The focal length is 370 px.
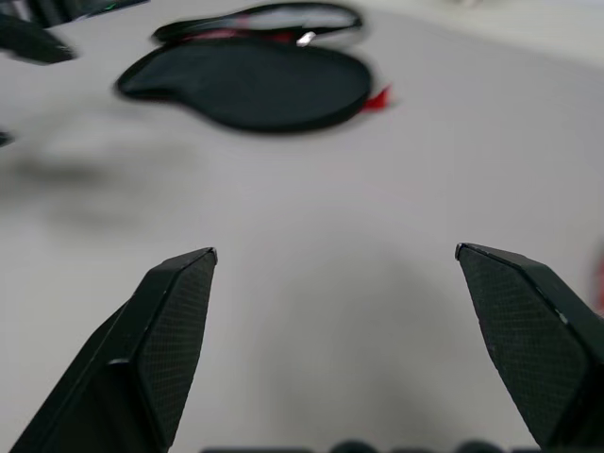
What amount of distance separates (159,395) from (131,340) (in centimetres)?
1.2

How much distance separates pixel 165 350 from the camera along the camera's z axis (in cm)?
6.8

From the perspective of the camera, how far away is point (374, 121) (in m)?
0.307

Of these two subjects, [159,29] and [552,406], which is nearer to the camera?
[552,406]

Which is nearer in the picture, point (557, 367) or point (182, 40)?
point (557, 367)

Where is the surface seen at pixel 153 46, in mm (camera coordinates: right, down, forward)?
(-184, -230, 471)

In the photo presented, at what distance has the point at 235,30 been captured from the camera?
465 millimetres

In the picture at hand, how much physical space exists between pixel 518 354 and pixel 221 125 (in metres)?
0.297

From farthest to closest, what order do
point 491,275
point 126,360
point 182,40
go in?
point 182,40 > point 491,275 > point 126,360

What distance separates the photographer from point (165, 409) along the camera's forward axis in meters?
0.068

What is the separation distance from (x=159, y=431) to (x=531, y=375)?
0.071m

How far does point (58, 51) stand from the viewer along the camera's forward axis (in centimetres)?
23.3

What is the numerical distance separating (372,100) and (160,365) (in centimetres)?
31.0

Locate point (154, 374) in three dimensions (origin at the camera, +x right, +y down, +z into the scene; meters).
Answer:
(-0.025, 0.025, 0.064)

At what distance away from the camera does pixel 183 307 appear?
0.077 m

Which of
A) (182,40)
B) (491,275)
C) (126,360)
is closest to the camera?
(126,360)

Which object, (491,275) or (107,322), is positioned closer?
(107,322)

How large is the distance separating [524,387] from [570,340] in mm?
19

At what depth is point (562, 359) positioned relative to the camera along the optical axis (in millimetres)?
63

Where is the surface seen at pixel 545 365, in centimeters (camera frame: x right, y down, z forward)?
(4.6, 2.6, 6.8)

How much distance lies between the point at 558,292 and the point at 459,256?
0.037 meters

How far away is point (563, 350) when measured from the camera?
63 mm

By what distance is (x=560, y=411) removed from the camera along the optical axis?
0.064 meters
